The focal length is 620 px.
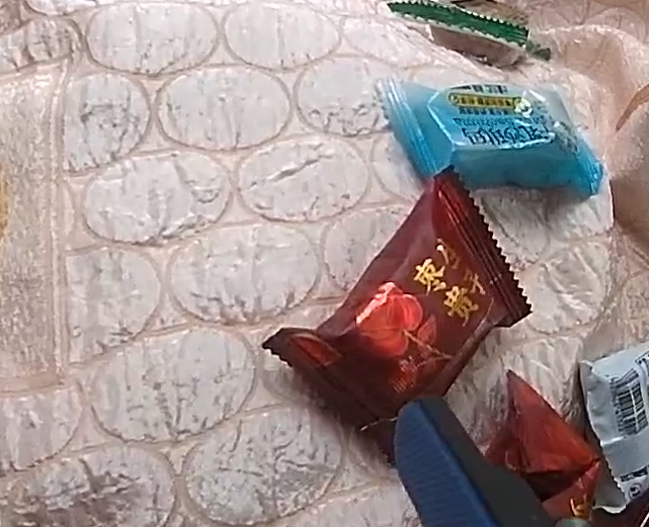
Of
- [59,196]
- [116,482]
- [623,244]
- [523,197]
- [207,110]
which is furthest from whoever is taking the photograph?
[623,244]

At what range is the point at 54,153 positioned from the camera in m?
0.170

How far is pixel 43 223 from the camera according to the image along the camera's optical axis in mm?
162

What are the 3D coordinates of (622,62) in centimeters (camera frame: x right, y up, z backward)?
(14.5, 9.0, -25.9)

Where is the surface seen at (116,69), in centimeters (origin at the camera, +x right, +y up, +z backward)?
(-6.3, 6.1, -18.0)

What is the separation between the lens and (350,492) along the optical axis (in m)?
0.167

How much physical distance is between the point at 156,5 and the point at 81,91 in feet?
0.139

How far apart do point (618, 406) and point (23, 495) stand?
0.607 ft

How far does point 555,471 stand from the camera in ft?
0.512

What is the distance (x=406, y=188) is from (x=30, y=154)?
121 millimetres

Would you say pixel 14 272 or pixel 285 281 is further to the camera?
pixel 285 281

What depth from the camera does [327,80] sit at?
20.8 centimetres

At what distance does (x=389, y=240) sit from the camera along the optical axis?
19.7 cm

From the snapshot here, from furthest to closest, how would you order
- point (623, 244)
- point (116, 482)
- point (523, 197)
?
point (623, 244) > point (523, 197) > point (116, 482)

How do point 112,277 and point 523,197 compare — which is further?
point 523,197

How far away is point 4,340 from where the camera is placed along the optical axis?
0.151m

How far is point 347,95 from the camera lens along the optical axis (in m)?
0.209

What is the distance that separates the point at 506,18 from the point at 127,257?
205 mm

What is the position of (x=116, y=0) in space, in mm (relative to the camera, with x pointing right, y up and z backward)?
(-68, 90, -189)

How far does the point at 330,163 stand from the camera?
7.85 inches

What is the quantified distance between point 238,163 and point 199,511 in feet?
0.340

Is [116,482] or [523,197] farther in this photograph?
[523,197]

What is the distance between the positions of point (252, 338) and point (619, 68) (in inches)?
8.48
